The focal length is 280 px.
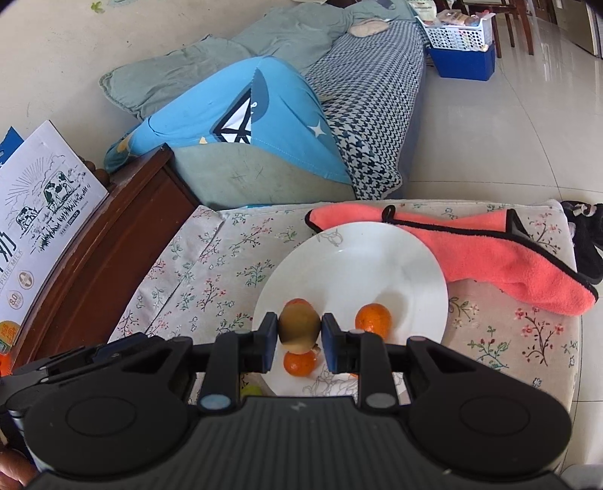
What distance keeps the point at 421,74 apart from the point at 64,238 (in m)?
1.462

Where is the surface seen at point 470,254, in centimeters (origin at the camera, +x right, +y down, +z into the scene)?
(15.1, 0.1, 21.2)

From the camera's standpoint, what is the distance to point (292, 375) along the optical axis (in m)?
0.253

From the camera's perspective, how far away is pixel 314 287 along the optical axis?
310 mm

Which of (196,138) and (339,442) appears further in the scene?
(196,138)

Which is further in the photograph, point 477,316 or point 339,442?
point 477,316

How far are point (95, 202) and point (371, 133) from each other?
555 millimetres

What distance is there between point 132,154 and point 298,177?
1.339 ft

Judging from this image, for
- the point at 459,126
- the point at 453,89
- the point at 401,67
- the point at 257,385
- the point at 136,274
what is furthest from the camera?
the point at 453,89

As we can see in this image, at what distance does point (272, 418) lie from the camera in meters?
0.052

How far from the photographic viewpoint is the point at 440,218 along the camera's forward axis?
0.992 ft

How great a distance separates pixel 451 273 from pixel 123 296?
490mm

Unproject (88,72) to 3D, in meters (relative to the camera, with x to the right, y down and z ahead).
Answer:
(-0.657, -0.572, 0.553)

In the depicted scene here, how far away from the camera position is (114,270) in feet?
1.344

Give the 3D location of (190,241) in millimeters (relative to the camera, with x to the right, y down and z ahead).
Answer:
(-196, -24, 491)

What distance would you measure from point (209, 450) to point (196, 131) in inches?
18.06

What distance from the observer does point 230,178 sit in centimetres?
47.7

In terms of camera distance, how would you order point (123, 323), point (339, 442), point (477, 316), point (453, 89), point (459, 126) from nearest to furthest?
point (339, 442), point (477, 316), point (123, 323), point (459, 126), point (453, 89)

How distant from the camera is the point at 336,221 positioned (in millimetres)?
341

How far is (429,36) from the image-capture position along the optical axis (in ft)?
3.577

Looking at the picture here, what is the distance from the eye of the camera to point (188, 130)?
0.409 m

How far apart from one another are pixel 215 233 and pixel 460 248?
1.365ft

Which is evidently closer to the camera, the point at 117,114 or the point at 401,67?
the point at 117,114
